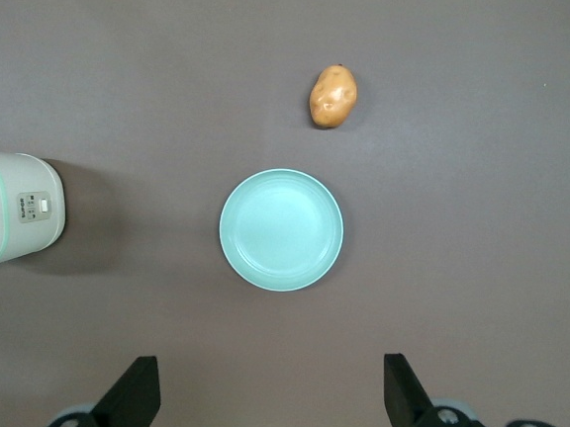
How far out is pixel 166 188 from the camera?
644mm

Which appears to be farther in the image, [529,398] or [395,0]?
[529,398]

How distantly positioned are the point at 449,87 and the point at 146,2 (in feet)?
1.645

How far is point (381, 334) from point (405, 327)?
4.2cm

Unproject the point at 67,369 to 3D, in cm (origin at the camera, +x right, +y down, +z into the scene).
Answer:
(-38.9, 28.0, 68.7)

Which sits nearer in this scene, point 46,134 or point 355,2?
point 355,2

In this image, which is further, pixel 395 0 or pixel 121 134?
pixel 121 134

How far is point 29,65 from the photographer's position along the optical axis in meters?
0.639

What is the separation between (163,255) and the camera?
0.655 m

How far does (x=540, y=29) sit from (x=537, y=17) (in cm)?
1.9

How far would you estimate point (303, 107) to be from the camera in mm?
616

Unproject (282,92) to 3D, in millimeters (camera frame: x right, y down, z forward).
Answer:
(-4, -195, 616)

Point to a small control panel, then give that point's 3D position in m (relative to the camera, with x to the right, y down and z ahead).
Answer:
(35, 207), at (-0.364, -0.009, 0.565)

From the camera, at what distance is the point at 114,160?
2.118ft

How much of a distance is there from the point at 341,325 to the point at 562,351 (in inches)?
15.02

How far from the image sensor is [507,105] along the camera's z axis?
1.951 ft

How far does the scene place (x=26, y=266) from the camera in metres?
0.673

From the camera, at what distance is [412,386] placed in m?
0.108
